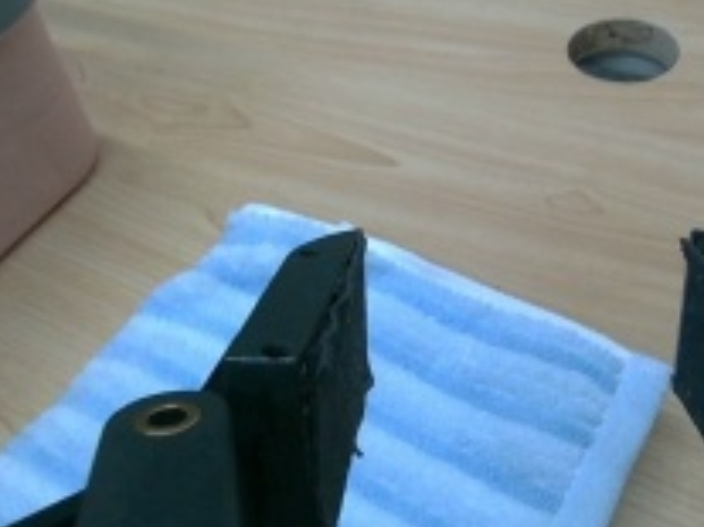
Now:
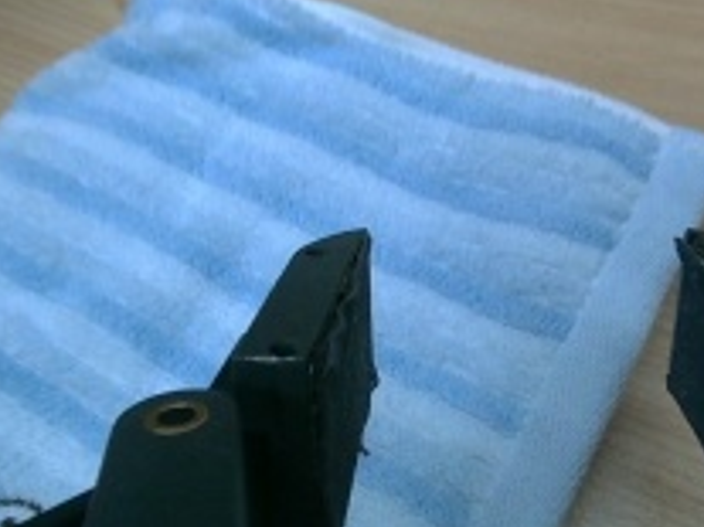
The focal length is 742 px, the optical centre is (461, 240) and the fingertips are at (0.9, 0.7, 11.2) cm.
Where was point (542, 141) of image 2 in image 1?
[540, 361]
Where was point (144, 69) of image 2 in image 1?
[243, 288]
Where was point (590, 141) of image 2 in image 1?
[574, 364]
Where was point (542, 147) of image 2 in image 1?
[540, 366]
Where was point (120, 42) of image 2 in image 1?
[222, 261]
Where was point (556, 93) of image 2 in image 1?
[550, 323]
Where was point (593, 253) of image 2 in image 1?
[576, 449]
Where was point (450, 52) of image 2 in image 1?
[473, 286]
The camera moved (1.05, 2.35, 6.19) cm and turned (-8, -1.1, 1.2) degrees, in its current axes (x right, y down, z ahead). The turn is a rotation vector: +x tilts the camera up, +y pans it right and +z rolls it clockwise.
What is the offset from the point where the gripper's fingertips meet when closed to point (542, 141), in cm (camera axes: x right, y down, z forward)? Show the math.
In image 1: (540, 361)
Lens distortion: small
Without the rotation = (540, 361) rotated by (8, 1.1, -1.2) degrees = (555, 255)
Parallax in y = 255 - 141 = 114 px
Pixels from centre = 255 - 240 = 15 px
Depth = (focal length · move down - pixels from centre · move ahead) / parallax = (742 · 2.35 - 15 · 6.19) / 114 = (1743.7 - 92.85) / 114 = 1650.85 / 114 = 14.5 cm
Right of the camera = (x - centre x) · depth / focal length = (542 - 461) · 14.5 / 742 = 1.6 cm
Down from the camera = (y - centre y) · depth / focal length = (141 - 240) · 14.5 / 742 = -1.9 cm
From the fingertips = (right, down, depth) - fingertips = (1.6, -1.9, 14.5) - (0.9, 0.7, 11.2) = (0.7, -2.6, 3.3) cm
Would the fingertips close on that exact spot? no
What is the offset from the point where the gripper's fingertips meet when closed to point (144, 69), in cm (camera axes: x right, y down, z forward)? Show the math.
In image 1: (243, 288)
Lens distortion: small
Without the rotation = (243, 288) rotated by (8, 1.1, -1.2) degrees = (258, 189)
Parallax in y = 189 - 69 = 120 px
Pixels from centre = 189 - 240 = -51 px
Depth = (focal length · move down - pixels from centre · move ahead) / parallax = (742 · 2.35 - (-51) · 6.19) / 120 = (1743.7 - (-315.69)) / 120 = 2059.39 / 120 = 17.2 cm
Right of the camera = (x - centre x) · depth / focal length = (144 - 461) · 17.2 / 742 = -7.3 cm
Down from the camera = (y - centre y) · depth / focal length = (69 - 240) · 17.2 / 742 = -4.0 cm
From the fingertips = (right, down, depth) - fingertips = (-7.3, -4.0, 17.2) - (0.9, 0.7, 11.2) = (-8.2, -4.7, 6.0) cm
Would the fingertips close on that exact spot? no
